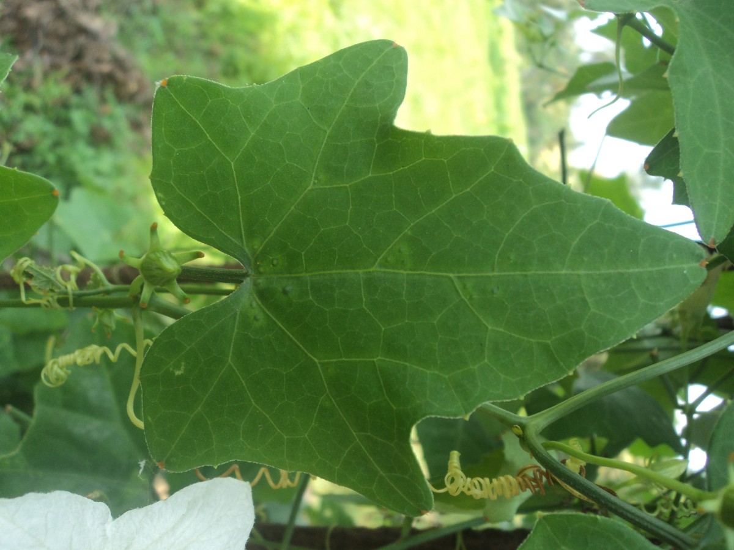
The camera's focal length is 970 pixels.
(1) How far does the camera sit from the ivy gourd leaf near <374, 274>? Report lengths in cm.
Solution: 14.0
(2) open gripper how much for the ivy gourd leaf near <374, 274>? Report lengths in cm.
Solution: 6.6
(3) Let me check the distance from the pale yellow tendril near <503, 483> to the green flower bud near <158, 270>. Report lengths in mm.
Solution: 63
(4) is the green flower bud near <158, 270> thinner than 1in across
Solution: yes
